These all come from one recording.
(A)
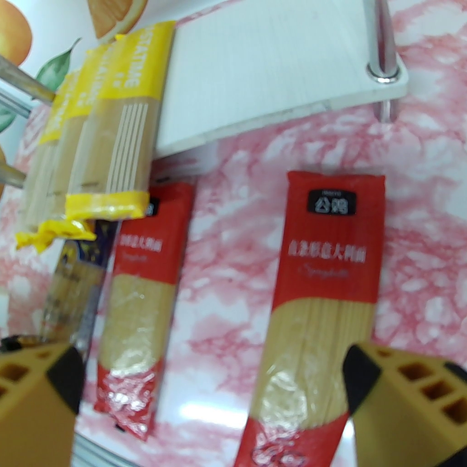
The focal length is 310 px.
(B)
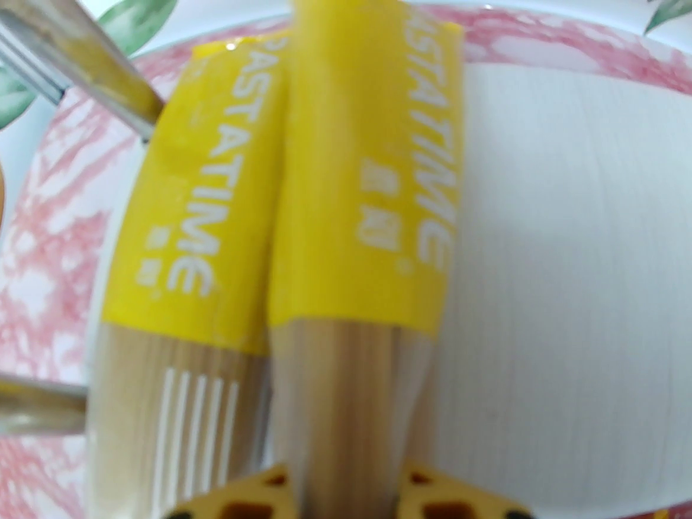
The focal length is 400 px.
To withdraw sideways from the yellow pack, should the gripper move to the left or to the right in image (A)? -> right
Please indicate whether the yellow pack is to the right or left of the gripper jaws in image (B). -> left
